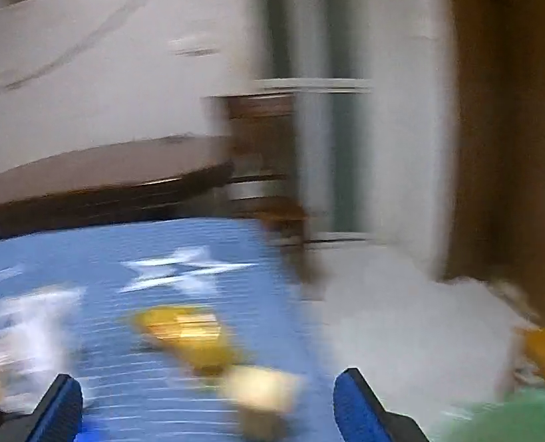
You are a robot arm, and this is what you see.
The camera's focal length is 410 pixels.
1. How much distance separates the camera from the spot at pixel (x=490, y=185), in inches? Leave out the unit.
75.5
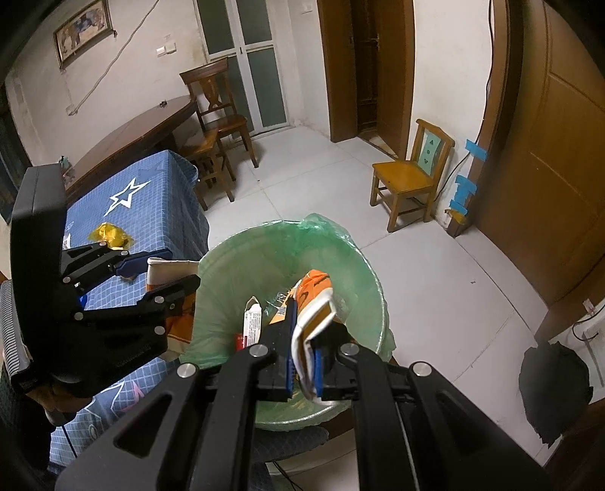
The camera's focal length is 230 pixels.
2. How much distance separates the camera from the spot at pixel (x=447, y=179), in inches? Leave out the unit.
38.2
